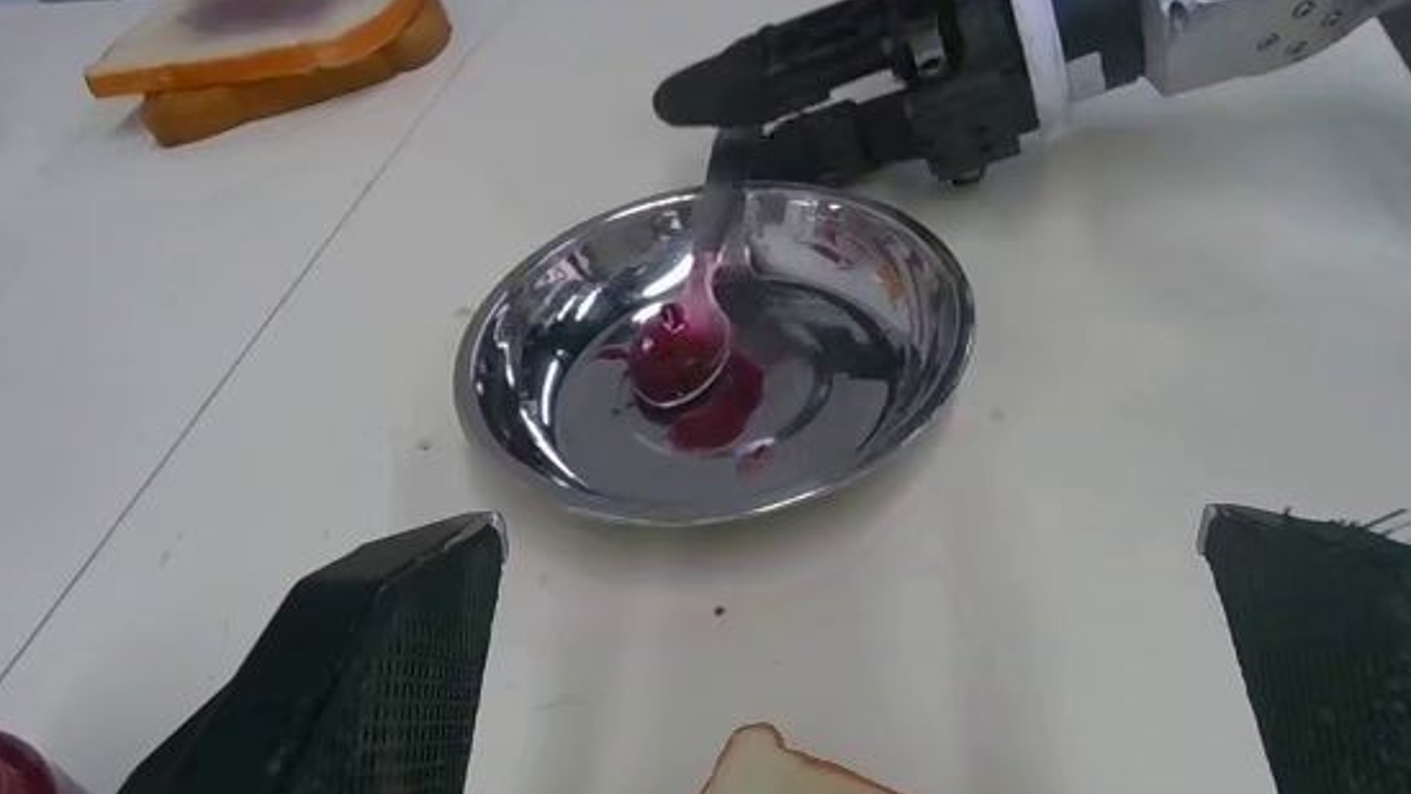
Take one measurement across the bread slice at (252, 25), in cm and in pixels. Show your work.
True size ≈ 13.9 cm
Opposite edges: (115, 41), (416, 7)
Size in the image = √((416 - 115)² + (41 - 7)²) = 303 px
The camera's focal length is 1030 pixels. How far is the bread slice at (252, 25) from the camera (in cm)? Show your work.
Depth = focal length · true size / size in the image = 1030 · 13.9 / 303 = 47.3 cm
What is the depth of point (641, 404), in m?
0.289
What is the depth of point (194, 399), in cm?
32.2
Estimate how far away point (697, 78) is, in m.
0.313
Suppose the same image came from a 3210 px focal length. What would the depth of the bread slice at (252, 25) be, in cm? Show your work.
Depth = focal length · true size / size in the image = 3210 · 13.9 / 303 = 147.3 cm
